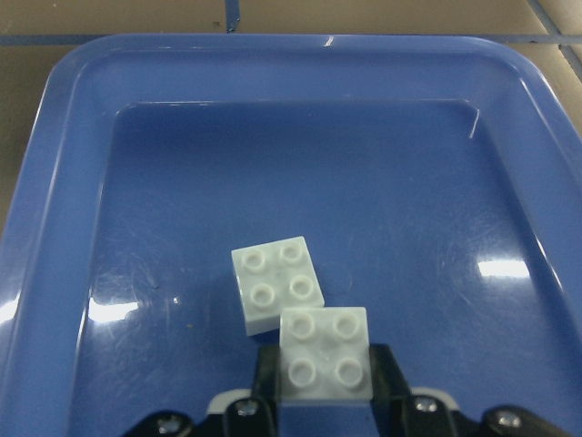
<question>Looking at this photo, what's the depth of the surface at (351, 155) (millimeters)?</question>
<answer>234 millimeters</answer>
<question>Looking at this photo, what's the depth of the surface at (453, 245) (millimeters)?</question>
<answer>208 millimeters</answer>
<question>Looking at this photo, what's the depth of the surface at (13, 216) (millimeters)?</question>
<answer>167 millimeters</answer>
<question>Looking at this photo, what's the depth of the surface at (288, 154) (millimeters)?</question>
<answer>231 millimeters</answer>
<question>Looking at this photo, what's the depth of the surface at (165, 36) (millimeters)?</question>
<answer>229 millimeters</answer>
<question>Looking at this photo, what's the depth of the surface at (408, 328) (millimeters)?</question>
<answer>184 millimeters</answer>
